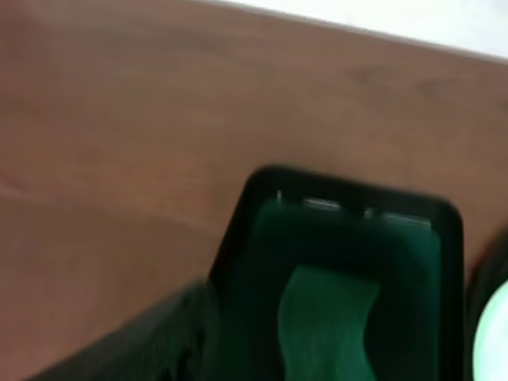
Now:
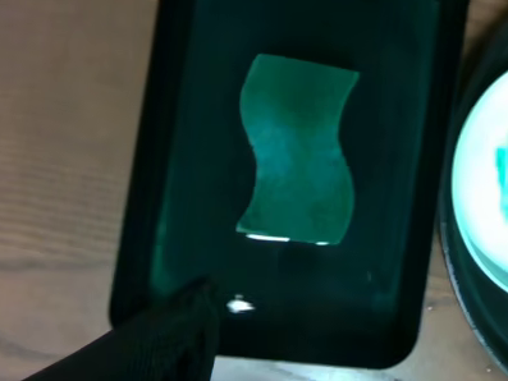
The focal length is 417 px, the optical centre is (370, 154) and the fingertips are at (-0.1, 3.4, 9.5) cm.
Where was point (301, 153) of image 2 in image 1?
[329, 355]
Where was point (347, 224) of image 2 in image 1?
out of view
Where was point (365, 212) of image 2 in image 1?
out of view
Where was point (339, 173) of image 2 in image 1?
[365, 378]
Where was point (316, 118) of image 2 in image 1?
[344, 321]
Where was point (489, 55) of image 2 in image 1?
[485, 276]
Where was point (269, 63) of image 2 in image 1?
[305, 273]
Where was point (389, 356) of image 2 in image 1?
out of view
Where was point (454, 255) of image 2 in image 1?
out of view
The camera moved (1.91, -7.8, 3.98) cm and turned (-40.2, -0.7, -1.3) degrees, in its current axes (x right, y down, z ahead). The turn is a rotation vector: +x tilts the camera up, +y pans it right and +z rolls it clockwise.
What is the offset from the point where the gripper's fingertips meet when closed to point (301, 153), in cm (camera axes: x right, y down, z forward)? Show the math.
In image 1: (329, 355)
Lens distortion: small
Corrected for the turn = (329, 355) rotated by (40.2, 0.7, 1.3) degrees = (336, 46)
Disparity in y = 46 - 153 = -107 px
Pixels from centre = 46 - 154 = -108 px
Depth = (focal length * move down - pixels from centre * move ahead) / disparity = (417 * (-7.8) - (-108) * 3.98) / (-107) = (-3252.6 - (-429.84)) / (-107) = -2822.76 / (-107) = 26.4 cm
Right of the camera = (x - centre x) * depth / focal length = (301 - 370) * 26.4 / 417 = -4.4 cm
Down from the camera = (y - centre y) * depth / focal length = (153 - 154) * 26.4 / 417 = -0.1 cm
Offset = (right, down, depth) - fingertips = (-4.4, -0.1, 26.4) - (-0.1, 3.4, 9.5) = (-4.3, -3.5, 16.9) cm
Is that point where the fingertips would close? no
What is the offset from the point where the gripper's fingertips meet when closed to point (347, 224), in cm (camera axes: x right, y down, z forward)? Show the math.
In image 1: out of view, so can't triangulate
Estimated depth ~ 27.1 cm
Right of the camera = (x - centre x) * depth / focal length = (347 - 370) * 27.1 / 417 = -1.5 cm
Down from the camera = (y - centre y) * depth / focal length = (224 - 154) * 27.1 / 417 = 4.5 cm
Offset = (right, down, depth) - fingertips = (-1.5, 4.5, 27.1) - (-0.1, 3.4, 9.5) = (-1.4, 1.1, 17.6) cm
Is that point where the fingertips would close? no
